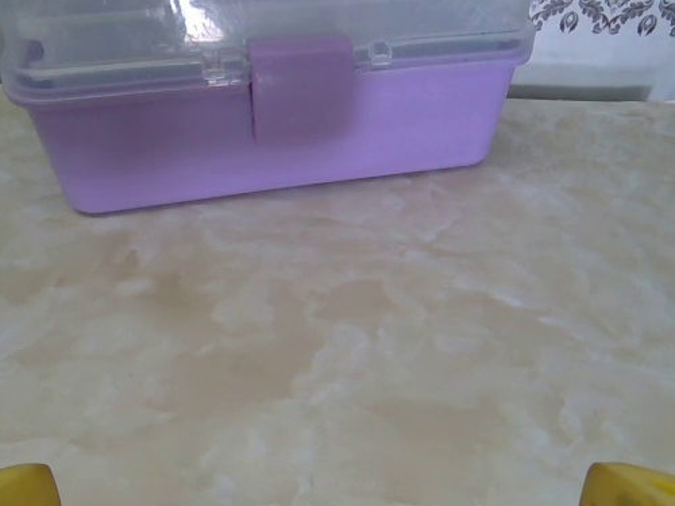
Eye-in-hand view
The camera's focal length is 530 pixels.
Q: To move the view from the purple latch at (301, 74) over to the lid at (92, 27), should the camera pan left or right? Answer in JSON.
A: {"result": "left"}
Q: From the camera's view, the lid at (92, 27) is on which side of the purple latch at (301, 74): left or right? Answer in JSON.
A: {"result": "left"}
